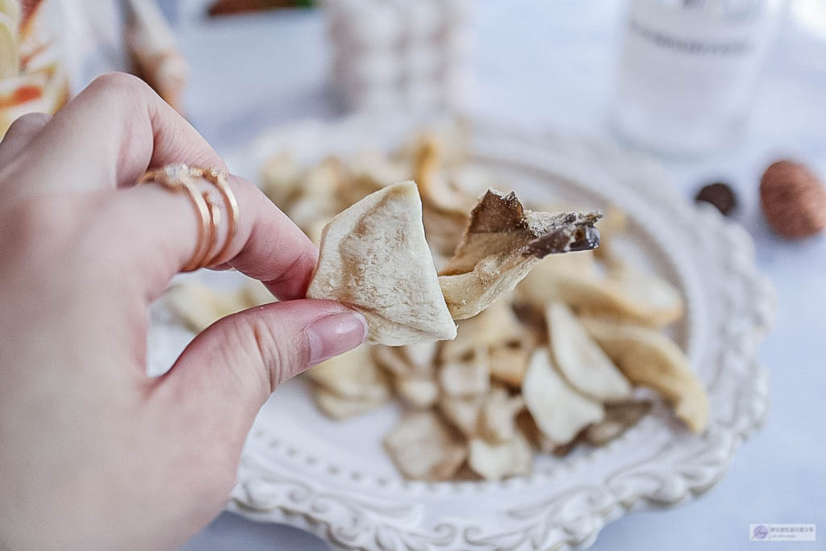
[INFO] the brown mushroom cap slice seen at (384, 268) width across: 32 mm.
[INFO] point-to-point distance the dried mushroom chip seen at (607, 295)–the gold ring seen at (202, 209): 171 mm.
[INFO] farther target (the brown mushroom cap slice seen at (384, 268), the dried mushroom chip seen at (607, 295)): The dried mushroom chip.
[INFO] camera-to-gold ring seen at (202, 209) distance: 193 mm.
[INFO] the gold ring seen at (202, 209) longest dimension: 21 mm.
